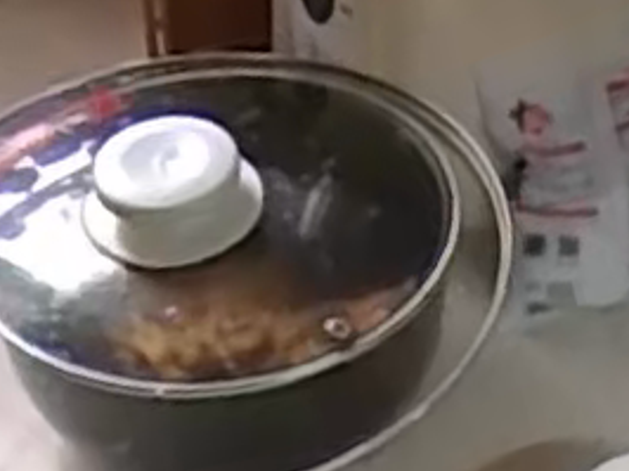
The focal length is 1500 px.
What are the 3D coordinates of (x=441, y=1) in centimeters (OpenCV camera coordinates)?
(6.7, -12.3, 79.8)

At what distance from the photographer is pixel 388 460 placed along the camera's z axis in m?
0.756

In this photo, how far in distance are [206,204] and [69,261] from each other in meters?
0.164

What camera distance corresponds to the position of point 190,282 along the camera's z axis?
2.338 feet

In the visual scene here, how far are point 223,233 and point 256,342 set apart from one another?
0.109 metres

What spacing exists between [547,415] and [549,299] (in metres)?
0.077

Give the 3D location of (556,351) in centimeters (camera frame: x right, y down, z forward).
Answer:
(13.5, 6.4, 82.9)

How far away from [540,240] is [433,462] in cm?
14.1

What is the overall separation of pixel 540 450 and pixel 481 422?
0.035 meters

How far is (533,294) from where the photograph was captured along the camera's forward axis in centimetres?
82.4

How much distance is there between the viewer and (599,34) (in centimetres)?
83.7

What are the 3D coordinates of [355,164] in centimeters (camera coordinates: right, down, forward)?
(2.3, -3.8, 81.9)

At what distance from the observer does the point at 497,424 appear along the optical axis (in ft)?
2.552

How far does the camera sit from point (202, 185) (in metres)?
0.688

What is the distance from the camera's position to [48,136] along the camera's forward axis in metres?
0.828

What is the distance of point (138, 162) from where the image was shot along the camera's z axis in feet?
2.277

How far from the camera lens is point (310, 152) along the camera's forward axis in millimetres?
759
